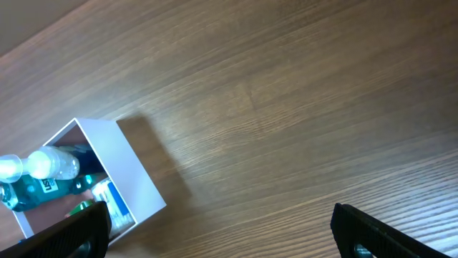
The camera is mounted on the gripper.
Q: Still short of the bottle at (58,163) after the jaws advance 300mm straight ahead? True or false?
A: false
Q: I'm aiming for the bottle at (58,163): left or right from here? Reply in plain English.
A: That's left.
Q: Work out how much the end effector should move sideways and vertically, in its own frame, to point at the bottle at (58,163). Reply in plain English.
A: Go 251mm left and 118mm down.
